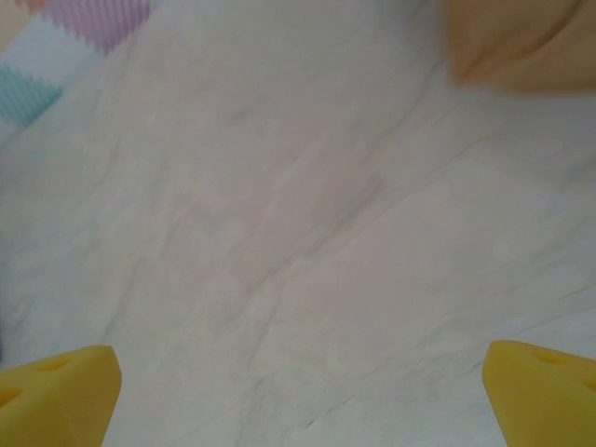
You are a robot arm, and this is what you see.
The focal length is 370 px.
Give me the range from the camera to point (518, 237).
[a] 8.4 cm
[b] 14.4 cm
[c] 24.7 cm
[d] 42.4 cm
c
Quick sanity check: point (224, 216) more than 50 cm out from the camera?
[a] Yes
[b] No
b
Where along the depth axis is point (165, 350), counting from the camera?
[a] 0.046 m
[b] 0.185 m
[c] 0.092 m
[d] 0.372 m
d
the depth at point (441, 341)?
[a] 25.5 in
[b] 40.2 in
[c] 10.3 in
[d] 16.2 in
c
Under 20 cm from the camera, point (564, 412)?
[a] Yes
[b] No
a
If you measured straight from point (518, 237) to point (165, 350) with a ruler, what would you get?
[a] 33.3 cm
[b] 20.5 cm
a
